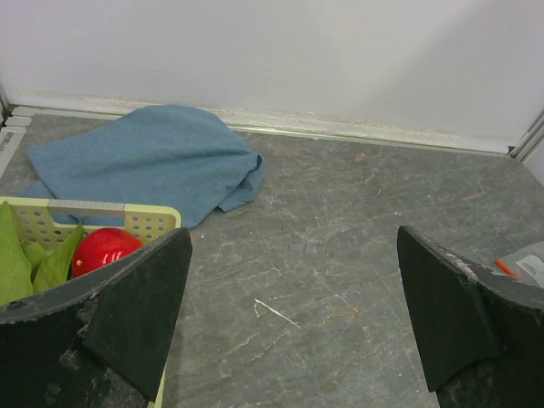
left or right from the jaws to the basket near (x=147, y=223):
left
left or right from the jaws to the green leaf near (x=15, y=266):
left
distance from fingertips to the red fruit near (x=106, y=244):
31.7 cm
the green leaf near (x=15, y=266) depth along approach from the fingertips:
8.4 cm
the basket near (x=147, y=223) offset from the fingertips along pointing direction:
16.3 cm
